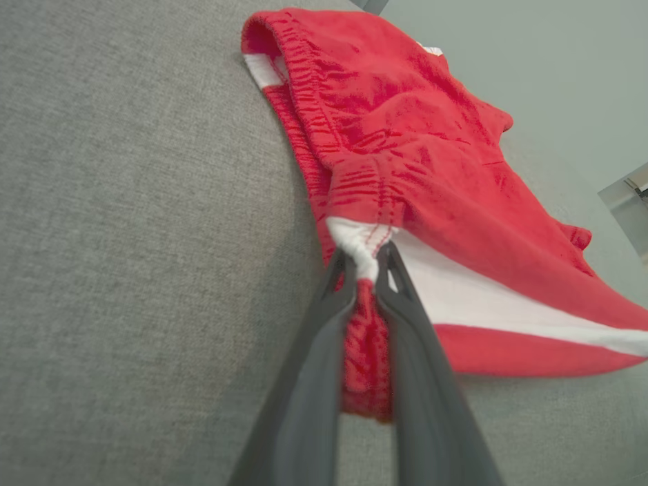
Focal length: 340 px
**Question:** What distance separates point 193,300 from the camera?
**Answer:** About 0.121 m.

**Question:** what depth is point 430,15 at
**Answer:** 0.656 m from the camera.

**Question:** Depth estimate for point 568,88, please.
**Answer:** It's roughly 0.767 m from the lens.

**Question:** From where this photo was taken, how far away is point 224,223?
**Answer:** Estimated at 0.137 m.

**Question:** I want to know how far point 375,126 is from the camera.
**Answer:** Maybe 0.181 m.

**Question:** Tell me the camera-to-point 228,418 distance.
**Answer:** 0.115 m, roughly.

